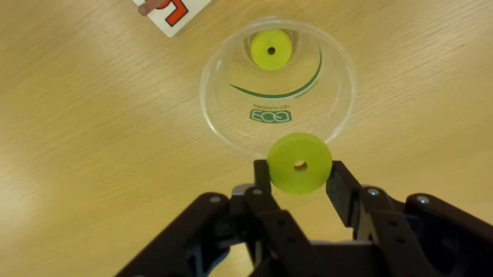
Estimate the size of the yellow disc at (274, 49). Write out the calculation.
Physical span ≈ 3.7 cm
Edges: (250, 53), (291, 47)
Span in the image = √((291 - 250)² + (53 - 47)²) = 41 px
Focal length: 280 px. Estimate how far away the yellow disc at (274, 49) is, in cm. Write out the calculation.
Depth = focal length × physical span / span in the image = 280 × 3.7 / 41 = 25.3 cm
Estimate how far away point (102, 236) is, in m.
0.47
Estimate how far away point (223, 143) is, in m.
0.34
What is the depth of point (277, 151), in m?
0.15
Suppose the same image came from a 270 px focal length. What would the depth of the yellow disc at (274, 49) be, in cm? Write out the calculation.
Depth = focal length × physical span / span in the image = 270 × 3.7 / 41 = 24.4 cm
